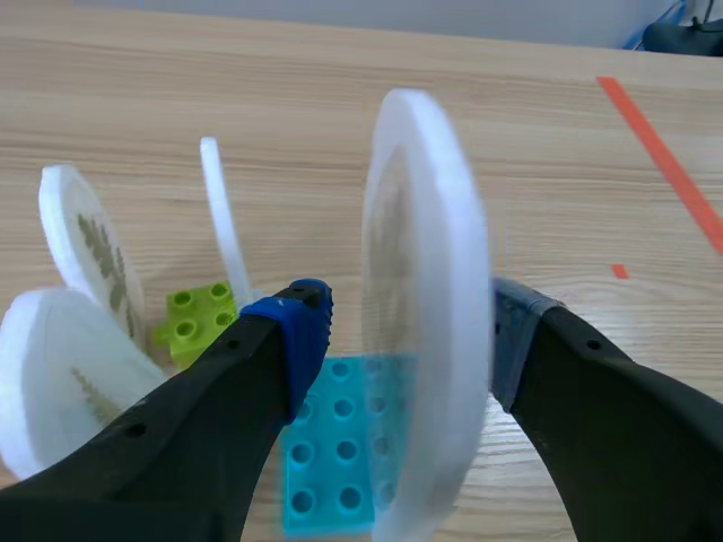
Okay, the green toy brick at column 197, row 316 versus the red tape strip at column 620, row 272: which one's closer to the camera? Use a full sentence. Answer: Comparing how far the green toy brick at column 197, row 316 and the red tape strip at column 620, row 272 are from the camera, the nearer is the green toy brick.
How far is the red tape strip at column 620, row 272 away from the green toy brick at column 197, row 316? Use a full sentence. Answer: The estimated distance from the green toy brick at column 197, row 316 to the red tape strip at column 620, row 272 is 230 mm.
